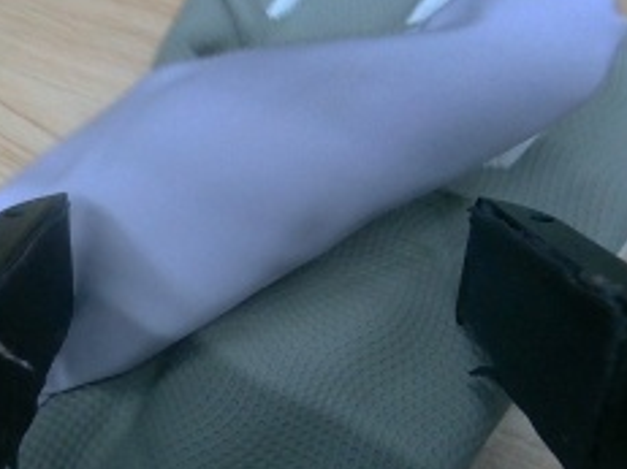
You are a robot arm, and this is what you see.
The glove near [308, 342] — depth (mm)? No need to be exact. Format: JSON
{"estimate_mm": 96}
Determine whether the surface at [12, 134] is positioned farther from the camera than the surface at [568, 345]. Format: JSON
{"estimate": true}
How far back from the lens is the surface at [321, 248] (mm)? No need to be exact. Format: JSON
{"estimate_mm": 96}
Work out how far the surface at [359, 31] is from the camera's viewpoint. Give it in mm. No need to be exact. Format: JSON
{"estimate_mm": 136}
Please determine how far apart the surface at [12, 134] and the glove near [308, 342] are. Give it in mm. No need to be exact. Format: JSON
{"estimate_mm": 104}
